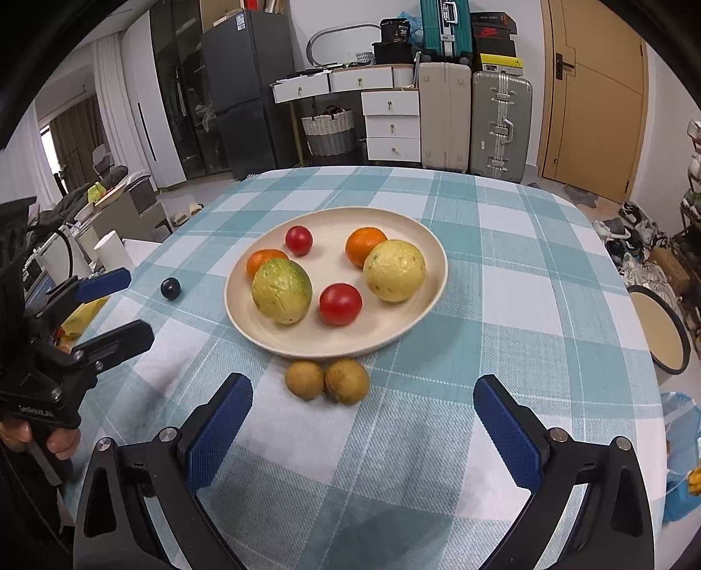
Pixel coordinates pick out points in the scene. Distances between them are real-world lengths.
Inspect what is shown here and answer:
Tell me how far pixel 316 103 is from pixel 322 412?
2.198 m

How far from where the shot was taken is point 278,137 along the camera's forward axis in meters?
1.734

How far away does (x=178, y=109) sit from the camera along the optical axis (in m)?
1.691

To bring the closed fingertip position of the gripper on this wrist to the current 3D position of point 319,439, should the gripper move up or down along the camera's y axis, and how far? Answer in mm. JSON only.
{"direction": "down", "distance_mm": 52}

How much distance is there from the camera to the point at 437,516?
0.381ft

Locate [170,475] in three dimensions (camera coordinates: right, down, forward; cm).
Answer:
(-5.0, 4.5, 4.5)

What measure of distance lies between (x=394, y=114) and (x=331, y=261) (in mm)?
1700

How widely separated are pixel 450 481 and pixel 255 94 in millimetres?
2264

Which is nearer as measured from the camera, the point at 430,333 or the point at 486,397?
the point at 486,397

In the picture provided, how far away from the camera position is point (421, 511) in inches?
4.71

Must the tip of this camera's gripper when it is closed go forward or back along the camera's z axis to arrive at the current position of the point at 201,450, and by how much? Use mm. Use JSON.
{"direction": "back", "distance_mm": 67}

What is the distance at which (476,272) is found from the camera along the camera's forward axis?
0.255 meters

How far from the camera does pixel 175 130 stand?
1.881 meters

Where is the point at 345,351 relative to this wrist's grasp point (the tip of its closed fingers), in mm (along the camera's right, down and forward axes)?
(-12, -6, 41)

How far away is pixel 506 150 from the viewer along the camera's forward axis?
1.298 meters

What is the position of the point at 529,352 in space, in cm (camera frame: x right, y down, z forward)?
(13.4, 3.9, 18.6)

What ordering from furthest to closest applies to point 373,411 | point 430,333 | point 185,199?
point 185,199 → point 430,333 → point 373,411

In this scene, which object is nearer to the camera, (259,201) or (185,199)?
(259,201)

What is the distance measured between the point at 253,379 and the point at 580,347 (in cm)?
28.1

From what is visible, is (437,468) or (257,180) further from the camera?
(257,180)

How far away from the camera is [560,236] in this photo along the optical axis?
0.293m

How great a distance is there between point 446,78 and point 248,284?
1.760 meters

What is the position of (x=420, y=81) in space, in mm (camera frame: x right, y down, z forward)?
(357, -1391, 1235)

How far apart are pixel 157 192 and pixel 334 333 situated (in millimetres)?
3904

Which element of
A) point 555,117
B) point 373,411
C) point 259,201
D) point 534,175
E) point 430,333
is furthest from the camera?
point 534,175

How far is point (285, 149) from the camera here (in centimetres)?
184.0

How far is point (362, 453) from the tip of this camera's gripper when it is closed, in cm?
6.1
